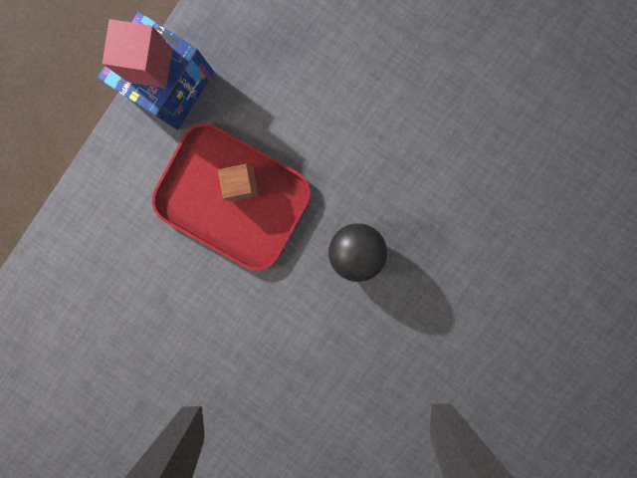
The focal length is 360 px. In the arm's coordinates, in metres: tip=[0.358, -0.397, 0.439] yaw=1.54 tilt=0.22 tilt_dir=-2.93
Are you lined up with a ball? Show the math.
Ball: pixel (357, 252)
Where the gripper would land: (331, 274)
Offset right in the image ≈ 0.029 m
Offset up in the image ≈ 0.030 m
Image right, in the arm's axes = (cos(yaw), sin(yaw)) = (cos(1.54), sin(1.54)) = (0.031, 1.000)
Image up, in the arm's axes = (-sin(yaw), cos(yaw)) = (-1.000, 0.031)
Move = offset right · image right + offset up · image up = 0.029 · (0.031, 1.000) + 0.030 · (-1.000, 0.031) = (-0.029, 0.030) m
Target = tip + move = (0.358, -0.397) + (-0.029, 0.030) = (0.329, -0.367) m
Length of the move = √((-0.029)² + 0.030²) = 0.042 m
Lined up (within 0.02 m)? 0.042 ≥ 0.02, so no
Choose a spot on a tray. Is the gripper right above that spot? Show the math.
Tray: pixel (228, 222)
Where the gripper would land: (331, 274)
Offset right in the image ≈ -0.127 m
Offset up in the image ≈ 0.064 m
Image right, in the arm's axes = (cos(yaw), sin(yaw)) = (cos(1.54), sin(1.54)) = (0.031, 1.000)
Image up, in the arm's axes = (-sin(yaw), cos(yaw)) = (-1.000, 0.031)
Move = offset right · image right + offset up · image up = -0.127 · (0.031, 1.000) + 0.064 · (-1.000, 0.031) = (-0.068, -0.125) m
Target = tip + move = (0.358, -0.397) + (-0.068, -0.125) = (0.290, -0.522) m
Length of the move = √((-0.068)² + (-0.125)²) = 0.142 m
Lined up (within 0.02 m)? 0.142 ≥ 0.02, so no
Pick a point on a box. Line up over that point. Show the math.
Box: pixel (179, 80)
Where the gripper would land: (331, 274)
Offset right in the image ≈ -0.165 m
Offset up in the image ≈ 0.219 m
Image right, in the arm's axes = (cos(yaw), sin(yaw)) = (cos(1.54), sin(1.54)) = (0.031, 1.000)
Image up, in the arm's axes = (-sin(yaw), cos(yaw)) = (-1.000, 0.031)
Move = offset right · image right + offset up · image up = -0.165 · (0.031, 1.000) + 0.219 · (-1.000, 0.031) = (-0.224, -0.158) m
Target = tip + move = (0.358, -0.397) + (-0.224, -0.158) = (0.134, -0.555) m
Length of the move = √((-0.224)² + (-0.158)²) = 0.274 m
Already lined up (within 0.02 m)? 0.274 ≥ 0.02, so no
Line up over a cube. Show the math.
Cube: pixel (238, 182)
Where the gripper would land: (331, 274)
Offset right in the image ≈ -0.104 m
Offset up in the image ≈ 0.109 m
Image right, in the arm's axes = (cos(yaw), sin(yaw)) = (cos(1.54), sin(1.54)) = (0.031, 1.000)
Image up, in the arm's axes = (-sin(yaw), cos(yaw)) = (-1.000, 0.031)
Move = offset right · image right + offset up · image up = -0.104 · (0.031, 1.000) + 0.109 · (-1.000, 0.031) = (-0.112, -0.101) m
Target = tip + move = (0.358, -0.397) + (-0.112, -0.101) = (0.246, -0.498) m
Length of the move = √((-0.112)² + (-0.101)²) = 0.151 m
Already lined up (within 0.02 m)? 0.151 ≥ 0.02, so no
